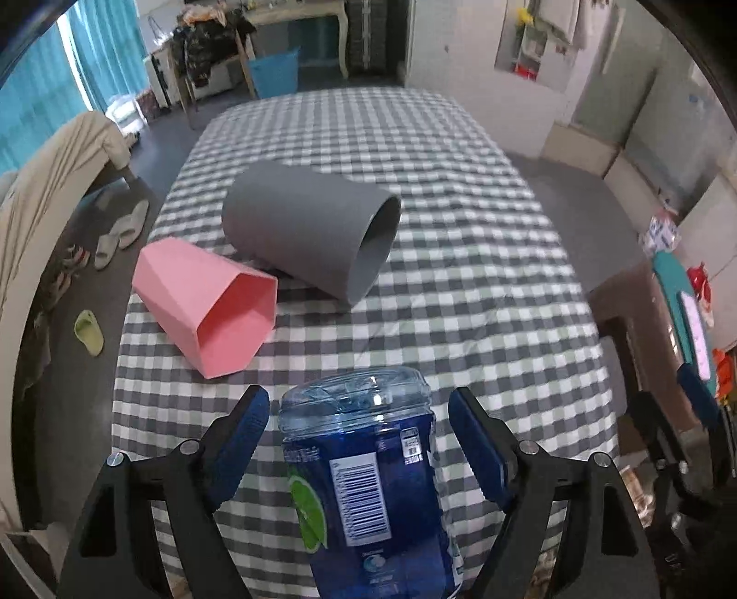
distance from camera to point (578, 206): 97.2 centimeters
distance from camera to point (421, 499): 7.6 centimeters
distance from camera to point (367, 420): 8.5 centimeters
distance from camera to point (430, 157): 25.6 centimeters
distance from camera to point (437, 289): 19.1 centimeters
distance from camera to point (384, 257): 19.6 centimeters
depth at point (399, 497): 7.6 centimeters
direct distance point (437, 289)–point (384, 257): 4.3 centimeters
